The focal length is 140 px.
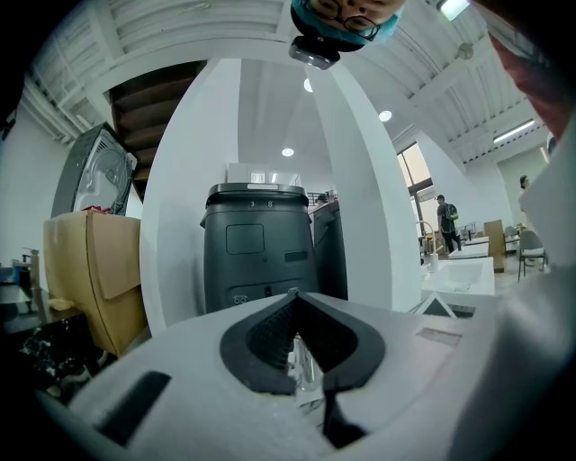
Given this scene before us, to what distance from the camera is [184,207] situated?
59.5 centimetres

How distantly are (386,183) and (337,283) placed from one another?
65.7 cm

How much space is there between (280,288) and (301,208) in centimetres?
38.9

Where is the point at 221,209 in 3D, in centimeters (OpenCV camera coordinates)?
(-30.0, -8.6, 54.7)

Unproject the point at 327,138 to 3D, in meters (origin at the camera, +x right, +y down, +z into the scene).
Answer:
(0.197, -0.504, 0.659)

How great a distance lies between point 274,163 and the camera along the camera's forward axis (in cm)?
554.6

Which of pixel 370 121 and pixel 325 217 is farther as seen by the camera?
pixel 325 217

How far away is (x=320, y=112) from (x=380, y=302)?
40.26 inches

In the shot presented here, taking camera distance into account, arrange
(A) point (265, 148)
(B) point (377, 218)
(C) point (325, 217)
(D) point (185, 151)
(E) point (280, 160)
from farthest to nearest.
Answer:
(E) point (280, 160), (A) point (265, 148), (C) point (325, 217), (D) point (185, 151), (B) point (377, 218)

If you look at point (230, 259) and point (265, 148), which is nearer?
point (230, 259)

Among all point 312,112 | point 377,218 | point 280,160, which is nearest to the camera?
point 377,218

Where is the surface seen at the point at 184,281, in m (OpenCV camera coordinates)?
(-0.519, 0.252, 0.536)

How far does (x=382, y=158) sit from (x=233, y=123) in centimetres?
228.8

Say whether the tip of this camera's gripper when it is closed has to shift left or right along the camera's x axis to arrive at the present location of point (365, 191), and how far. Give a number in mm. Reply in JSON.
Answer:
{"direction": "right", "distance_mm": 260}

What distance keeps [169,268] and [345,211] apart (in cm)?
78.7

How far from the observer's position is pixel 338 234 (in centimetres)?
84.6

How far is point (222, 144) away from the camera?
127.0 centimetres

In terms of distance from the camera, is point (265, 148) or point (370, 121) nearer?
point (370, 121)

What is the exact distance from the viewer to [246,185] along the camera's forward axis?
523mm

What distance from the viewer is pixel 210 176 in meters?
0.97

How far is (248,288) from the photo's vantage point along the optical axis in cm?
51.2

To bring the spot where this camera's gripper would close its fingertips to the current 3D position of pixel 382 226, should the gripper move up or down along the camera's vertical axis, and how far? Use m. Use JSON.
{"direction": "up", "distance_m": 0.062}

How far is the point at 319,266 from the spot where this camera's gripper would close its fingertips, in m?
0.90

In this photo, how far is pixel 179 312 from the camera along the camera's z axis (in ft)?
1.45

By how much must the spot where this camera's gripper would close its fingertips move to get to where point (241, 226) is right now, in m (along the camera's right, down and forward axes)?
(-0.216, -0.065, 0.440)

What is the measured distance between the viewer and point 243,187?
1.709 feet

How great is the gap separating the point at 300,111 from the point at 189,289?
5309 mm
